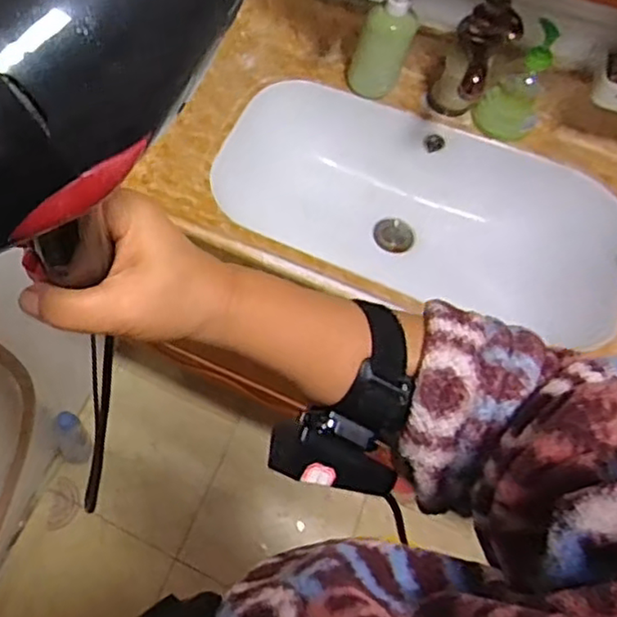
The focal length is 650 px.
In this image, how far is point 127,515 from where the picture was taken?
1399 millimetres

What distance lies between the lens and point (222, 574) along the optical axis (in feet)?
4.750

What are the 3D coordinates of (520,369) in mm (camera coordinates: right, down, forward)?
(105, 29, 376)

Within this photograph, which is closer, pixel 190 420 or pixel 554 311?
pixel 554 311

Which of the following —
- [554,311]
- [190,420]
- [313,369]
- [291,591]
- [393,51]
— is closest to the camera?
[291,591]

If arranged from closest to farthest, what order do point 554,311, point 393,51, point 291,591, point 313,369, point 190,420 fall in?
point 291,591, point 313,369, point 393,51, point 554,311, point 190,420

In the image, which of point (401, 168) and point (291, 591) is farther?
point (401, 168)

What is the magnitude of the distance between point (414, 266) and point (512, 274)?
15.4 centimetres

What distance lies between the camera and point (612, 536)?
25.9 centimetres

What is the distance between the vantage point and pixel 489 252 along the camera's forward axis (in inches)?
42.76

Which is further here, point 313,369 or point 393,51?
point 393,51

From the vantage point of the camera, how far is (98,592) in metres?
1.337

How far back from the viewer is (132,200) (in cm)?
30.0

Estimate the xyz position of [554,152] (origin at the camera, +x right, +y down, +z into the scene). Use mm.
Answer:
(360, -247, 1067)

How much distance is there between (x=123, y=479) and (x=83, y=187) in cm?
135.1

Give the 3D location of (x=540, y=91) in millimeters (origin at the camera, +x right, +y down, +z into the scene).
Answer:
(345, -345, 1067)

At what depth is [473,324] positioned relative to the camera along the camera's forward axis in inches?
15.43

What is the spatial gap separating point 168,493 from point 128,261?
1257mm

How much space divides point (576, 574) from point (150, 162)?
745mm

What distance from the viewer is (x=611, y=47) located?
37.52 inches

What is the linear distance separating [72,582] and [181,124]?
97.3 cm

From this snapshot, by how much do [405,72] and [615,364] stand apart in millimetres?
808

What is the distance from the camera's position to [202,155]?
0.912 meters
